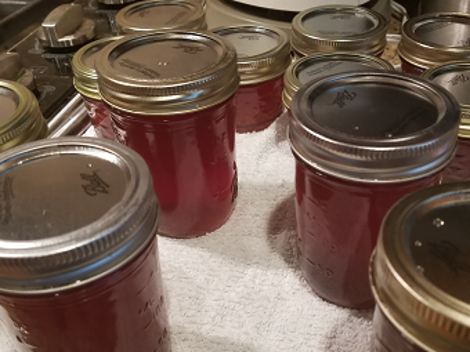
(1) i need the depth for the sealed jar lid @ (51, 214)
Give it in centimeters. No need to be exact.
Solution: Approximately 27 cm.
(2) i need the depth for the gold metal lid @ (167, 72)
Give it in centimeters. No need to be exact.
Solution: Approximately 36 cm.
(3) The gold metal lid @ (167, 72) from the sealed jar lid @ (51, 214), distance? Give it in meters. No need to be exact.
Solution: approx 0.12 m
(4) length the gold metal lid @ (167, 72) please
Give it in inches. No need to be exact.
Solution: Roughly 3 in.
